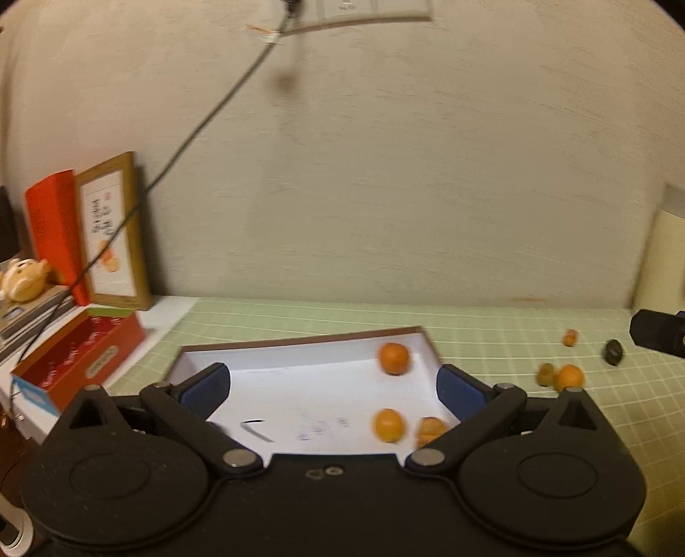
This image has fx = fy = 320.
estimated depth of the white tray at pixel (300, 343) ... 40.7 cm
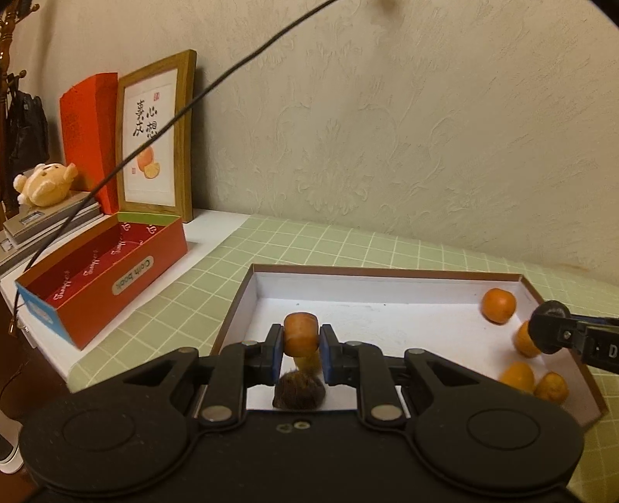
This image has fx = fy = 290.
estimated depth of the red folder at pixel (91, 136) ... 51.3 cm
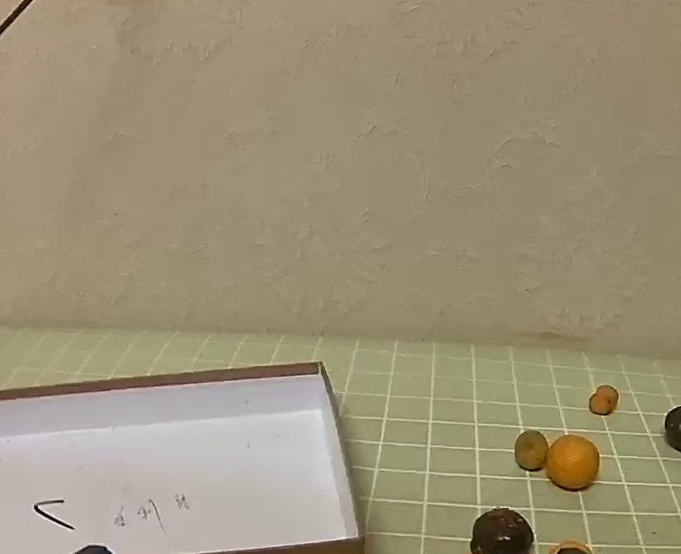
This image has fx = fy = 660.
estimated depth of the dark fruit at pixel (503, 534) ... 37.5 cm
